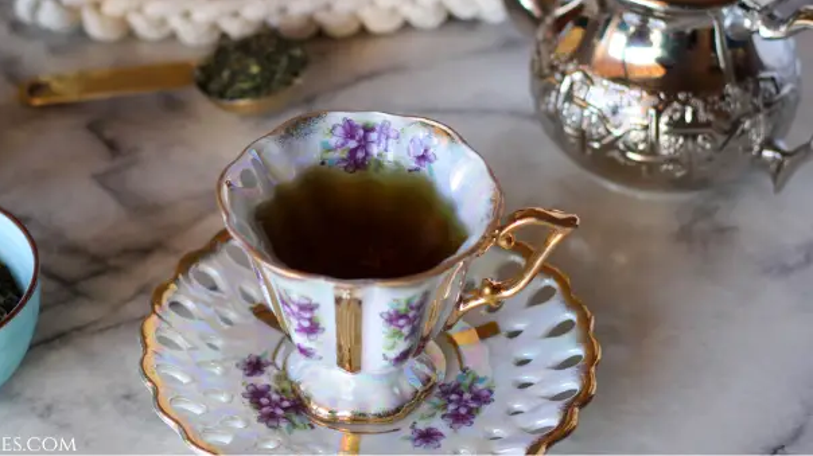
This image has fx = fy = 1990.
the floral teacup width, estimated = 91 mm
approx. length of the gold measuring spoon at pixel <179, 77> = 113 mm
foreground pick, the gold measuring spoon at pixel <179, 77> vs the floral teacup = the floral teacup
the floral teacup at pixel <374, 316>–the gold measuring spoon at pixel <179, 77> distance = 210 mm
